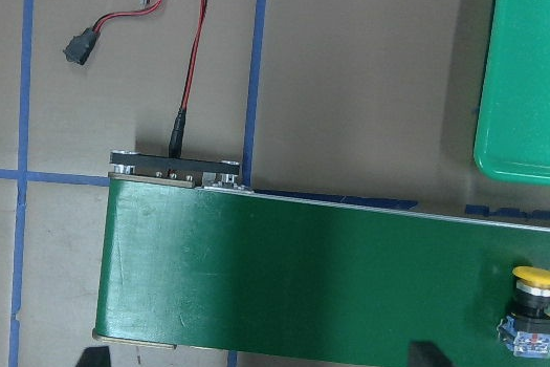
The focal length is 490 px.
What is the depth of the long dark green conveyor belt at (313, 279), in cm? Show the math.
Real size: about 38.3 cm
Endpoints: (103, 257), (507, 301)
Apparent size = sqrt((507 - 103)^2 + (301 - 257)^2) = 406 px
Distance from the camera = focal length * real size / apparent size = 490 * 38.3 / 406 = 46.2 cm
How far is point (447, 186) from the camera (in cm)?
52.2
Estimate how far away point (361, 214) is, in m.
0.449
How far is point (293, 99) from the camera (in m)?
0.514
